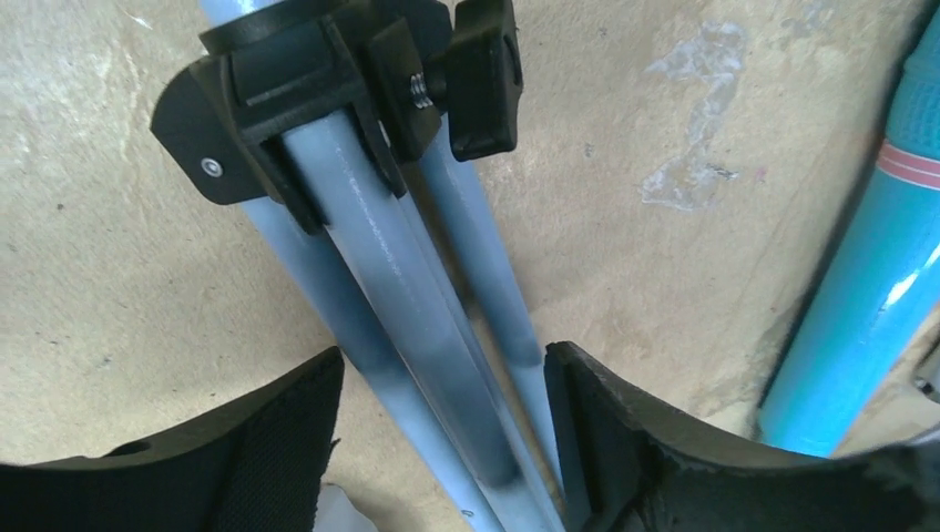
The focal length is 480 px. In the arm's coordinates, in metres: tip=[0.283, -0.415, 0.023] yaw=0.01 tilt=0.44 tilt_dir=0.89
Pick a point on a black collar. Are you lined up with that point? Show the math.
Black collar: at (277, 100)
Going straight down, the gripper lands at: (452, 350)
Gap right in the picture ≈ -0.034 m
Gap up in the picture ≈ 0.082 m
Picture right, in the arm's axes = (cos(yaw), sin(yaw)) = (cos(0.01), sin(0.01)) = (1.000, 0.010)
Picture up, in the arm's axes = (-sin(yaw), cos(yaw)) = (-0.010, 1.000)
Move = gap right × picture right + gap up × picture up = -0.034 × (1.000, 0.010) + 0.082 × (-0.010, 1.000) = (-0.035, 0.082) m
Target = tip + move = (0.283, -0.415) + (-0.035, 0.082) = (0.248, -0.333) m
Distance to move = √((-0.035)² + 0.082²) = 0.089 m
Lined up (within 0.02 m)? 0.089 ≥ 0.02, so no
